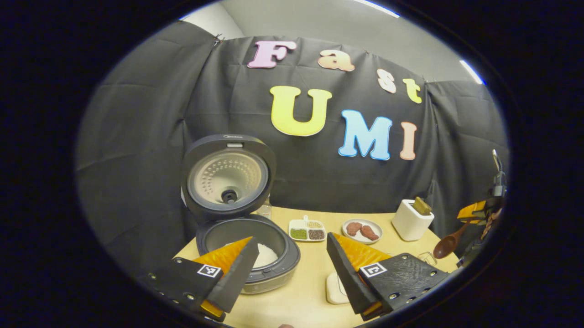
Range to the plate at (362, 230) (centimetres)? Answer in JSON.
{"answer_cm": 58.0}
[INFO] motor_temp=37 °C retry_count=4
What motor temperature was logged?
The logged motor temperature was 37 °C.
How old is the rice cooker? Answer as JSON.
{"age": null, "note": "can't tell from the photo"}
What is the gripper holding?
The gripper's jaws are open and not holding anything.
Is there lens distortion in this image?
Yes, strong fisheye distortion.
